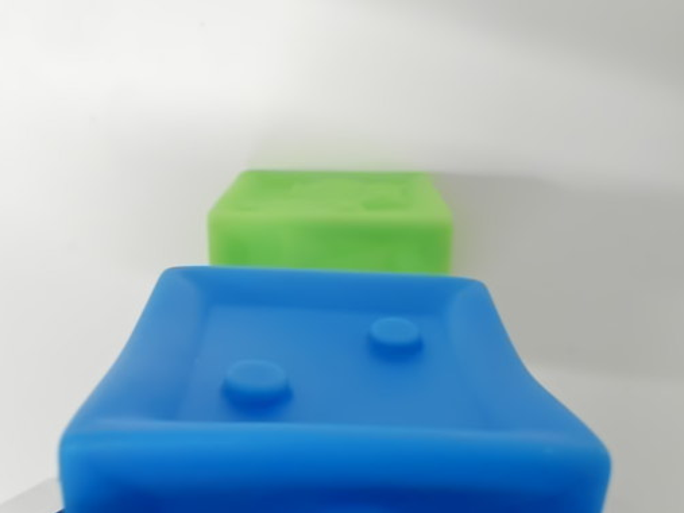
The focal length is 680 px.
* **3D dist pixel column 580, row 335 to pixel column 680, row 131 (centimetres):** 6.5
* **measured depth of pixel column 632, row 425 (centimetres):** 21.7
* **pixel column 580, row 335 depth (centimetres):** 20.8
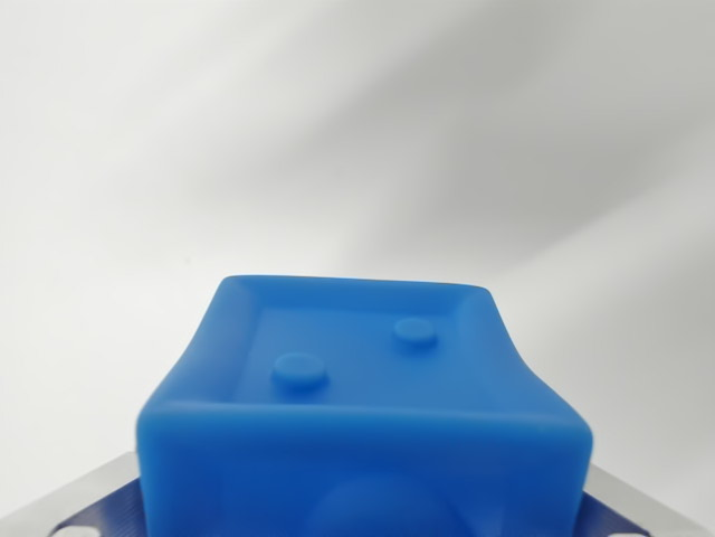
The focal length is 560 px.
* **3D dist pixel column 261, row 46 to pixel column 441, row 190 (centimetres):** 8.3
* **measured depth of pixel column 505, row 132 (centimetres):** 20.9
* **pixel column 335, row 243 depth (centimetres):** 22.2
